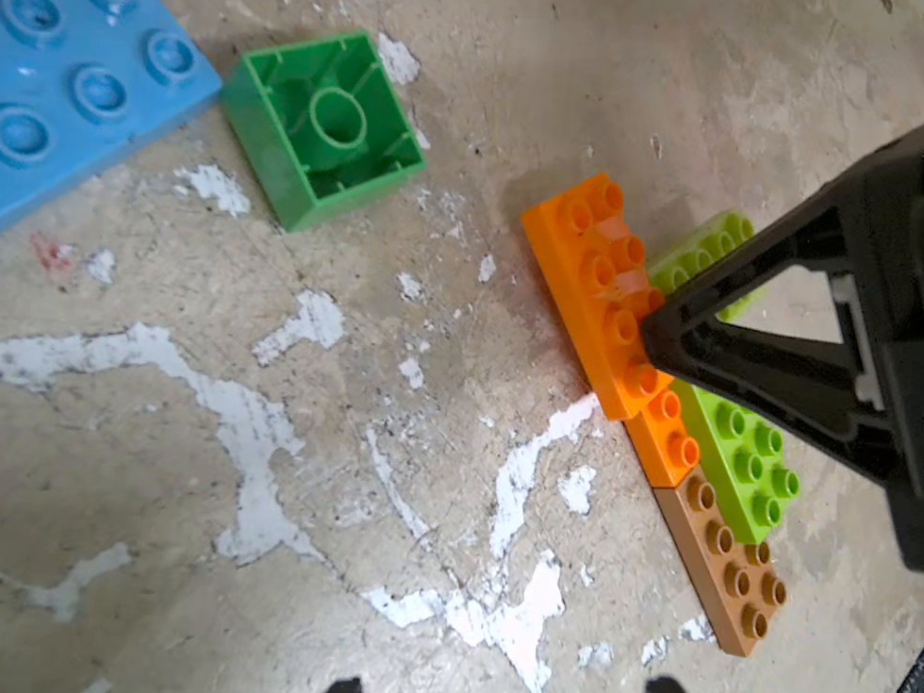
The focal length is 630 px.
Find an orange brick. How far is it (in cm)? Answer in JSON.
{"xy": [585, 246], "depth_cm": 18.4}
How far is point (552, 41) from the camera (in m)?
0.217
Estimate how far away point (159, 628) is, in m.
0.124
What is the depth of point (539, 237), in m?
0.182
